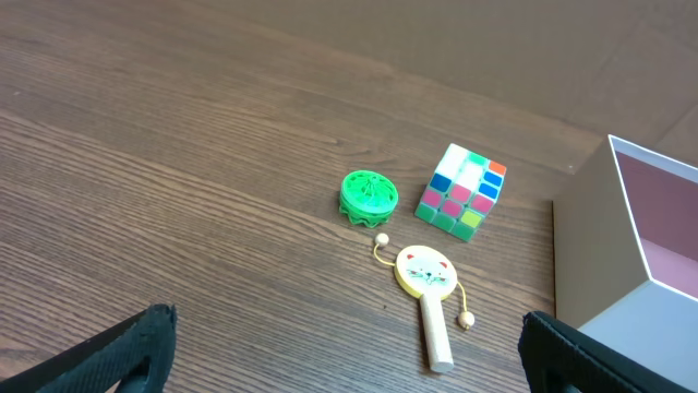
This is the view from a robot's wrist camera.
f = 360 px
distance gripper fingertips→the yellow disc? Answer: Approximately 7.7 inches.
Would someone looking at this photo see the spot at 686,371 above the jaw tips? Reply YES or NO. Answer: NO.
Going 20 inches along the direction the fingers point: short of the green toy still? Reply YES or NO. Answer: NO.
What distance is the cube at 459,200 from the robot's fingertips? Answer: Approximately 9.1 inches.
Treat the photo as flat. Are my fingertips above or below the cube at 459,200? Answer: Below.
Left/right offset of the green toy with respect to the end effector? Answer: Right by 0.6 inches.
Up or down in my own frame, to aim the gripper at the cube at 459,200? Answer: Down.
